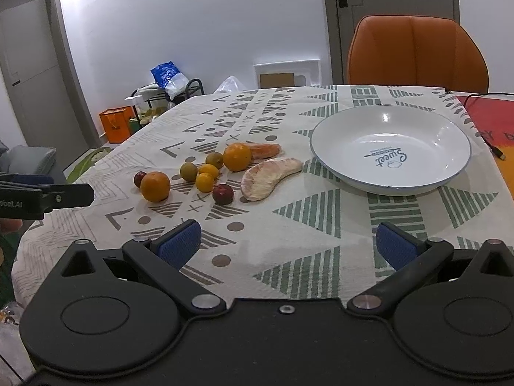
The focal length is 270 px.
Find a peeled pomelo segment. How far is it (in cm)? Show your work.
Position in the image: (268, 177)
Opposite edges: (259, 162), (276, 185)
Span in the image = sqrt((276 - 259)**2 + (185 - 162)**2) = 29 px
Actual span ~ 3.7 cm
Depth = focal length * actual span / span in the image = 270 * 3.7 / 29 = 34.4 cm
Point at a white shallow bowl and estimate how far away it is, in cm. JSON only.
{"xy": [390, 149], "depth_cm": 36.2}
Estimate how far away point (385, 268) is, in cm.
21.1
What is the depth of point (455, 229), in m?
0.229
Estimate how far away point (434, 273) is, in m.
0.069
